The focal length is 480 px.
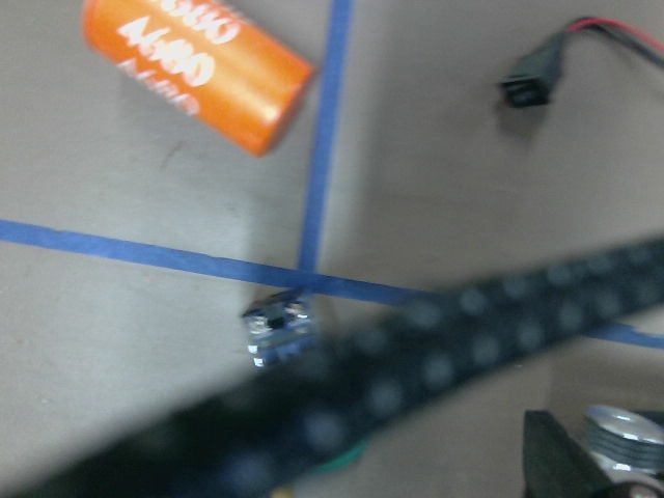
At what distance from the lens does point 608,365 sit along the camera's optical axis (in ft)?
0.85

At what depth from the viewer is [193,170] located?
233 mm

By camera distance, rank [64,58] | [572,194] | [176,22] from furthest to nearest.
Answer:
1. [572,194]
2. [64,58]
3. [176,22]

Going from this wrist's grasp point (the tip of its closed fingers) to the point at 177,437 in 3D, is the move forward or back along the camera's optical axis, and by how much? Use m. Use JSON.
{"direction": "back", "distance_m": 0.019}

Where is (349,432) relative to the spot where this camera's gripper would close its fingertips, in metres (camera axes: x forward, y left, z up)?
(0.002, 0.008, -0.004)

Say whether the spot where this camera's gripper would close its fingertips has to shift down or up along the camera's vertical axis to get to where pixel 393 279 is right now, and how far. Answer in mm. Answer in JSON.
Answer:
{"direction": "up", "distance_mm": 43}

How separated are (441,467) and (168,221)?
0.20 metres

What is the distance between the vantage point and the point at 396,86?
232 mm

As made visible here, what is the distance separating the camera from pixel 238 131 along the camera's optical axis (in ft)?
0.64

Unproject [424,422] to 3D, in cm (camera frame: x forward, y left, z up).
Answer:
(25.8, -4.8, -9.2)

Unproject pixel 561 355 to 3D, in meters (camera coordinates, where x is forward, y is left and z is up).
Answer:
(0.257, -0.121, -0.056)

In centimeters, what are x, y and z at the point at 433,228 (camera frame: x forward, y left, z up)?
(24.4, -5.0, 1.1)

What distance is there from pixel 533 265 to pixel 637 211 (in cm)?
6.1

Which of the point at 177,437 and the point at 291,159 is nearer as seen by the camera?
the point at 177,437

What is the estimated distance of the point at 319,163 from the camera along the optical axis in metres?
0.24

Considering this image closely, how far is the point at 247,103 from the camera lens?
188 millimetres

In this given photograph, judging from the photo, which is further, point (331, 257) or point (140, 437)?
point (331, 257)

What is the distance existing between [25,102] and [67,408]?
0.501 ft

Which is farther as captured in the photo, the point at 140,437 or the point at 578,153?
the point at 578,153

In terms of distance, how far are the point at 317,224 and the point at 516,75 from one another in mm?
115

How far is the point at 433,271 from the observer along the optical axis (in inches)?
9.73

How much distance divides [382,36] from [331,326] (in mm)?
144

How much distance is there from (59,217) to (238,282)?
0.299ft

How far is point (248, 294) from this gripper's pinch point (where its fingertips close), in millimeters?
107

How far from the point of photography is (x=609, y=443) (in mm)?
189

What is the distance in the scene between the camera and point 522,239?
0.25 metres

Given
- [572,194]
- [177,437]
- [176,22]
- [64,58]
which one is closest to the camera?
[177,437]
